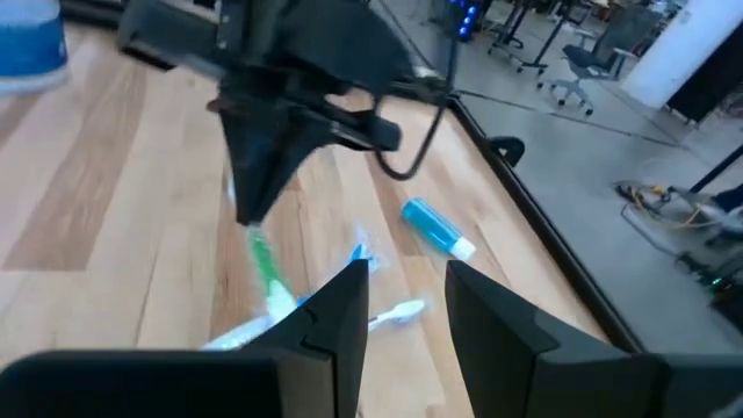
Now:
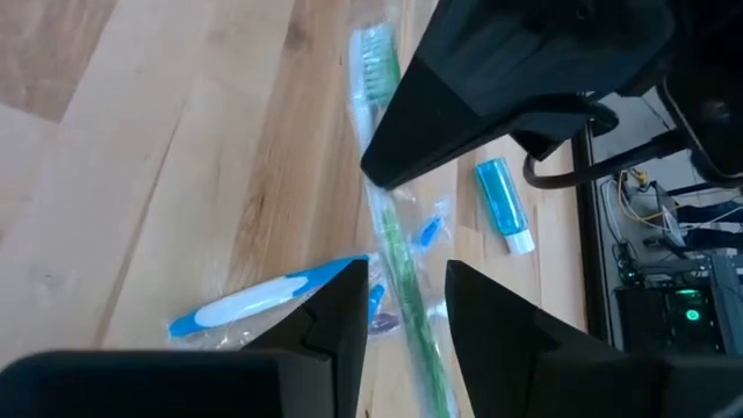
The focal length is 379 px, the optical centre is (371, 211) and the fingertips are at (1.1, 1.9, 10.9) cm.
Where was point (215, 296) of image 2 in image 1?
[203, 347]
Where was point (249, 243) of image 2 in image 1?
[222, 308]
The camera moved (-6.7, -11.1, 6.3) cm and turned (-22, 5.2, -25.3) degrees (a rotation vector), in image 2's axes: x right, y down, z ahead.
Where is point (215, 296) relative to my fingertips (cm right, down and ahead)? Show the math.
Same point in image 1: (203, 347)
Lens distortion: small
With the camera's turn undone = (203, 347) rotated by (22, -5.2, 25.3) degrees = (154, 110)
Shift in y = 110 - 296 = -186 px
Pixels from centre = 110 - 211 = -101 px
Depth = (focal length × move down - pixels from centre × move ahead) / shift = (379 × (-11.1) - (-101) × 6.3) / (-186) = (-4206.9 - (-636.3)) / (-186) = -3570.6 / (-186) = 19.2 cm
Right of the camera = (x - centre x) × depth / focal length = (215 - 371) × 19.2 / 379 = -7.9 cm
Down from the camera = (y - centre y) × depth / focal length = (296 - 211) × 19.2 / 379 = 4.3 cm
From the fingertips = (right, down, depth) - fingertips = (-7.9, 4.3, 19.2) - (1.1, 1.9, 10.9) = (-9.0, 2.4, 8.3) cm
Is that point where the fingertips would close? no
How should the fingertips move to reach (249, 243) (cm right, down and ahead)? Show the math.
Same point in image 1: (222, 308)
Lens distortion: small
With the camera's turn undone = (222, 308) rotated by (22, -5.2, 25.3) degrees = (183, 81)
Shift in y = 81 - 243 = -162 px
Pixels from centre = 81 - 211 = -130 px
Depth = (focal length × move down - pixels from centre × move ahead) / shift = (379 × (-11.1) - (-130) × 6.3) / (-162) = (-4206.9 - (-819)) / (-162) = -3387.9 / (-162) = 20.9 cm
Right of the camera = (x - centre x) × depth / focal length = (249 - 371) × 20.9 / 379 = -6.7 cm
Down from the camera = (y - centre y) × depth / focal length = (243 - 211) × 20.9 / 379 = 1.8 cm
From the fingertips = (right, down, depth) - fingertips = (-6.7, 1.8, 20.9) - (1.1, 1.9, 10.9) = (-7.8, -0.1, 10.0) cm
Is that point where the fingertips would close? no
